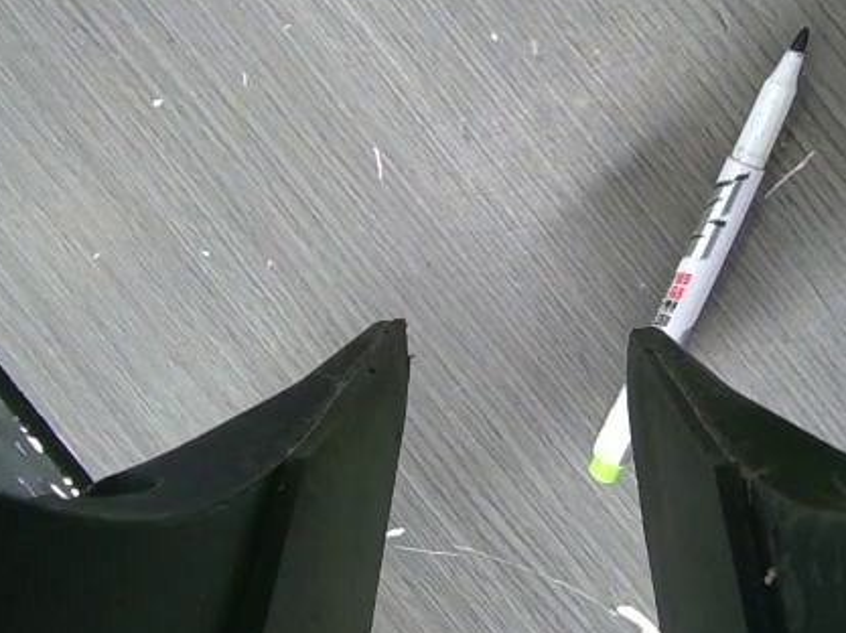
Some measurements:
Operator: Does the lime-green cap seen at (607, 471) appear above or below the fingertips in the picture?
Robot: below
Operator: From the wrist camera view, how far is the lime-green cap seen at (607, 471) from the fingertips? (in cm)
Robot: around 9.3 cm
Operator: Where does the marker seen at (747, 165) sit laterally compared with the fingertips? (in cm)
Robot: right: 5.6 cm
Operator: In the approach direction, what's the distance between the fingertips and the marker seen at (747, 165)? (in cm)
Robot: around 5.9 cm
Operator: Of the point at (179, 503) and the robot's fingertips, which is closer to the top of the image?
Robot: the robot's fingertips
